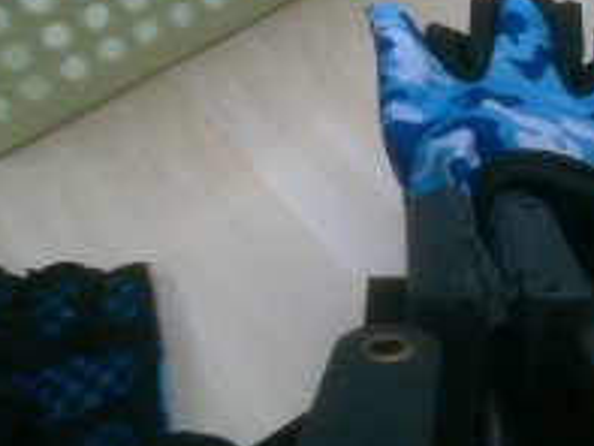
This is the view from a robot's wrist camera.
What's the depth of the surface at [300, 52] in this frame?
277 millimetres
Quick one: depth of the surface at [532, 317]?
72 millimetres
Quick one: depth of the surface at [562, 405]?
73 millimetres
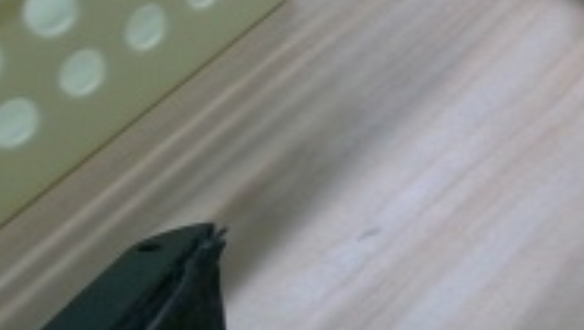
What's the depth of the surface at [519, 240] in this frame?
131 millimetres
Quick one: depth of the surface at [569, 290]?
124 millimetres
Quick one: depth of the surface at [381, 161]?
145 millimetres
